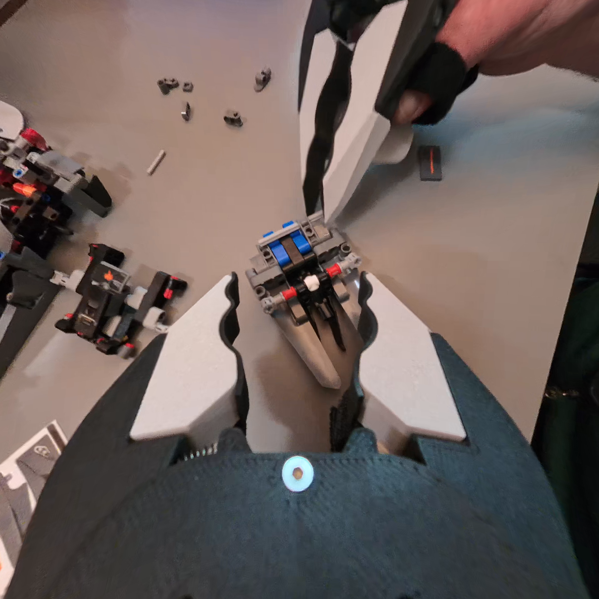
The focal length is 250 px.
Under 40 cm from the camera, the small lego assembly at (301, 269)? yes
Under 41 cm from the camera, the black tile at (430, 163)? yes
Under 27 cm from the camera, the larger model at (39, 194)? yes
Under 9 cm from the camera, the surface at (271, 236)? no
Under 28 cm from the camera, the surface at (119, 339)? yes
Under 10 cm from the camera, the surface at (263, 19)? no
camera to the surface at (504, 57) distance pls Estimated at 14.8 cm.
